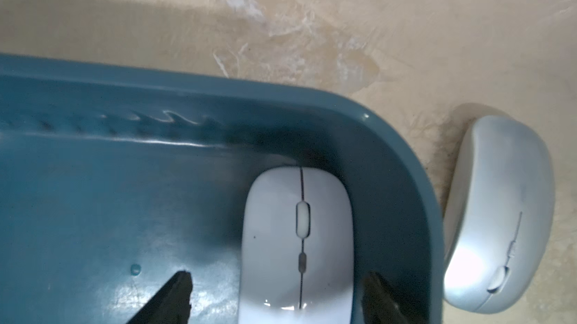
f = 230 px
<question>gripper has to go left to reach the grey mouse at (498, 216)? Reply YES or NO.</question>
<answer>NO</answer>
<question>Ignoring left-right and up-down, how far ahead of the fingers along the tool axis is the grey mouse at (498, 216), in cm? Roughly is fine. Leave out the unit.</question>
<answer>4</answer>
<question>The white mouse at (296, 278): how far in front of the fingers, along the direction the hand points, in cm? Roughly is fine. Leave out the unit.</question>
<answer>1</answer>
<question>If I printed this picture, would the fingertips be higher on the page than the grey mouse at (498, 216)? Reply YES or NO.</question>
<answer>NO</answer>
